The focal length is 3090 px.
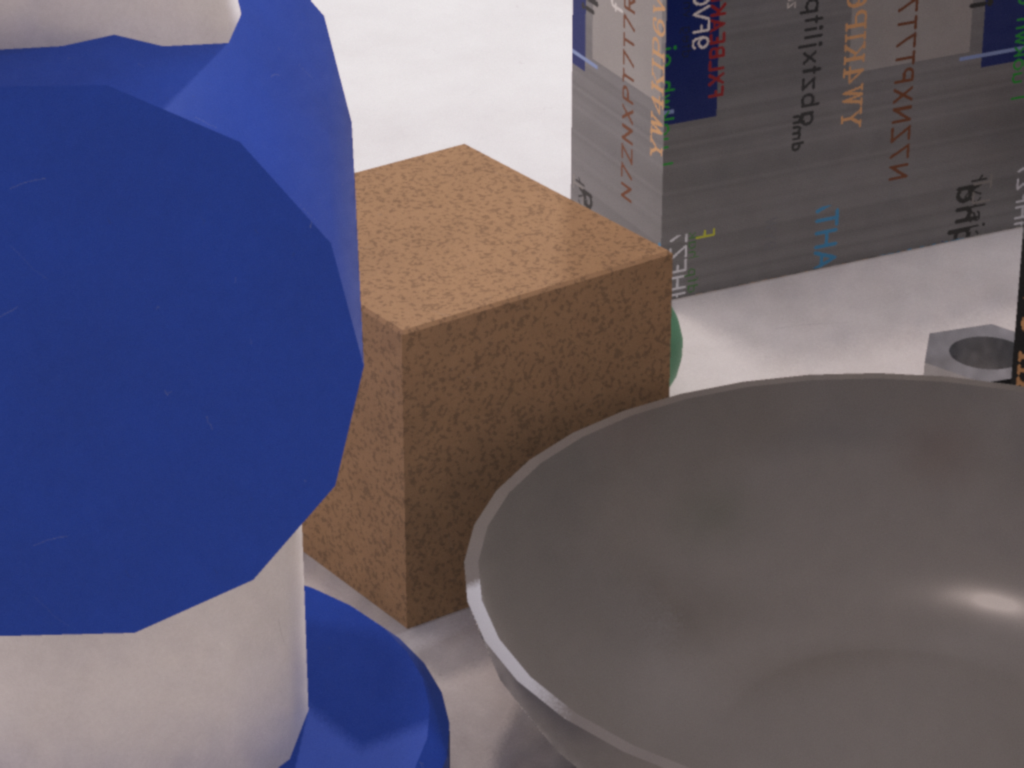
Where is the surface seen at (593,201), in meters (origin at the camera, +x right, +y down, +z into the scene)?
(0.024, -0.054, 0.917)

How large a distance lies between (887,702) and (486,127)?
372 mm

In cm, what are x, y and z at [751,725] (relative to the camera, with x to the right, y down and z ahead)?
(5.3, 7.5, 68.1)

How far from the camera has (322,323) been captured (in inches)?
20.75

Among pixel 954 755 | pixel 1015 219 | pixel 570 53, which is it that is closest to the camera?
pixel 954 755

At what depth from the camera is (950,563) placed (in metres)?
0.73

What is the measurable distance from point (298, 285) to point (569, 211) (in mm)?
236

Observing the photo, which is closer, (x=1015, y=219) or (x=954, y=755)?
(x=954, y=755)

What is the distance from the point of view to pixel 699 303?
89.1cm

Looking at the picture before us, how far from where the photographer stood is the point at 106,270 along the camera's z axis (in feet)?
1.71

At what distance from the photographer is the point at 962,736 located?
677mm

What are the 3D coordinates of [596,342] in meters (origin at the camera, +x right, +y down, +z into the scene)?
(0.020, -0.010, 0.728)

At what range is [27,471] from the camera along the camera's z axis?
0.54m

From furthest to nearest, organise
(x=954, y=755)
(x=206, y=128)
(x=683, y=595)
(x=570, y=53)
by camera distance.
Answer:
(x=570, y=53), (x=683, y=595), (x=954, y=755), (x=206, y=128)

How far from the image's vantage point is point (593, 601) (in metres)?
0.70

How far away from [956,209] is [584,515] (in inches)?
10.20

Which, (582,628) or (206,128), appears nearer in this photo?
(206,128)

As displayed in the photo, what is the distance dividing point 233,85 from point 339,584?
0.23 m

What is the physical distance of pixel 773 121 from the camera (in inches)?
34.75

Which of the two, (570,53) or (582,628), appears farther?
(570,53)

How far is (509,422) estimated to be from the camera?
0.72 metres

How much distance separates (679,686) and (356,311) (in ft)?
0.60
